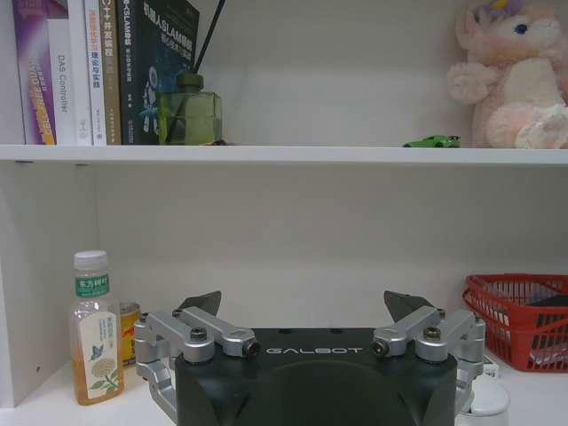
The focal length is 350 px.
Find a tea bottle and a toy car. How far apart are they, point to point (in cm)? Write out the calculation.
Tea bottle: at (95, 326), depth: about 46.3 cm
Toy car: at (432, 141), depth: about 50.7 cm
Offset in the image plane: about 53.2 cm
Depth offset = 50.7 - 46.3 = 4.4 cm
Distance = sqrt(offset in the image plane^2 + depth offset^2) = sqrt(53.2^2 + 4.4^2) = 53.4 cm
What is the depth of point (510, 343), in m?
0.562
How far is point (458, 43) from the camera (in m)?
0.649
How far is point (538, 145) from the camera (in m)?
0.473
